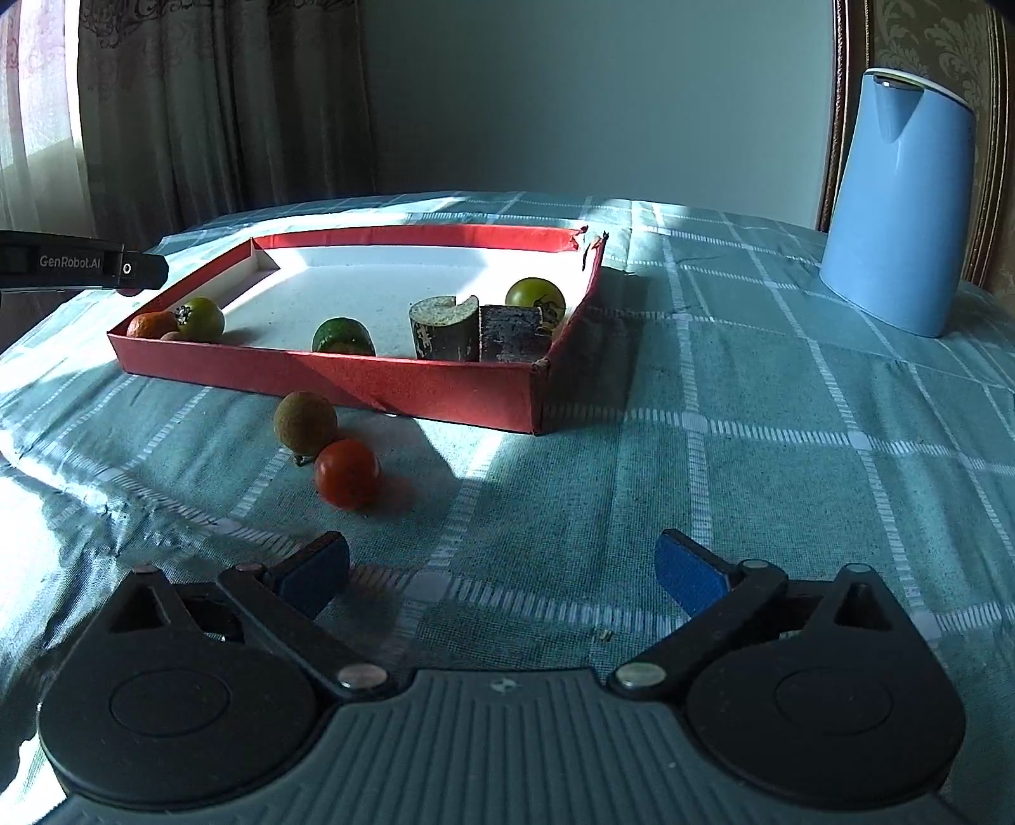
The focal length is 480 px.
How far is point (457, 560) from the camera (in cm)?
15.3
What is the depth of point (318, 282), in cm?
35.4
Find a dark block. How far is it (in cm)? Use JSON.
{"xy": [516, 334], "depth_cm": 21.9}
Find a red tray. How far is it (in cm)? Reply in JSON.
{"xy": [406, 387], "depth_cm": 20.2}
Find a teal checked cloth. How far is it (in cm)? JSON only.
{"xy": [729, 406], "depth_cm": 21.6}
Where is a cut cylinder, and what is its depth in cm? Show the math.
Location: (443, 329)
Endpoints: (411, 328), (478, 328)
Size in pixels = 478 − 411 = 67 px
True size ≈ 3.3 cm
Distance = focal length × true size ÷ size in pixels = 480 × 3.3 ÷ 67 = 23.6 cm
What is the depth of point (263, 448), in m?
0.204
